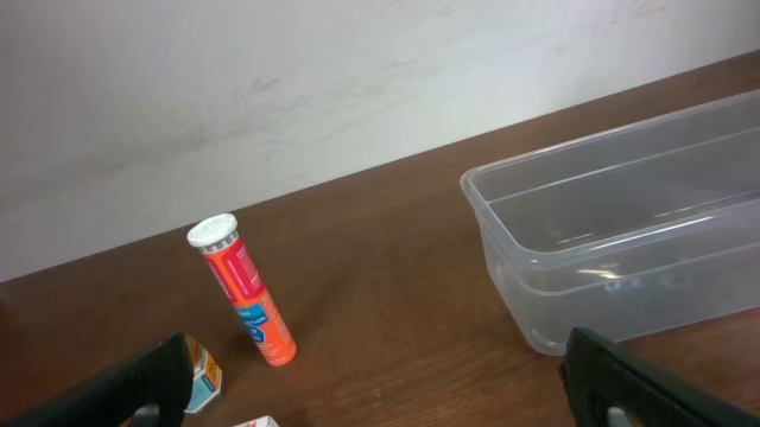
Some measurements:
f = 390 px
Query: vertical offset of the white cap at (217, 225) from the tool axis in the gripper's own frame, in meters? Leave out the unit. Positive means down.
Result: 0.051
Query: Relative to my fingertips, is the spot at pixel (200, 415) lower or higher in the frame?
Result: lower
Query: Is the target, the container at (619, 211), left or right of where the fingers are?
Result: right
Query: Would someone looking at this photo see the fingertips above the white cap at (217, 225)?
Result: no
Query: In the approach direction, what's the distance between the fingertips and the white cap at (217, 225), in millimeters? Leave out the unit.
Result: 163
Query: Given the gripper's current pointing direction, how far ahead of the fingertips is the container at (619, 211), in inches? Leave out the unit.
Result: 9.6
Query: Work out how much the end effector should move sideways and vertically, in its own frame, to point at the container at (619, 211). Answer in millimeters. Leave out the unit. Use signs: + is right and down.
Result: (217, 79)
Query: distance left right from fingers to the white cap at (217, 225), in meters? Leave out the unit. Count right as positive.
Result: -0.112
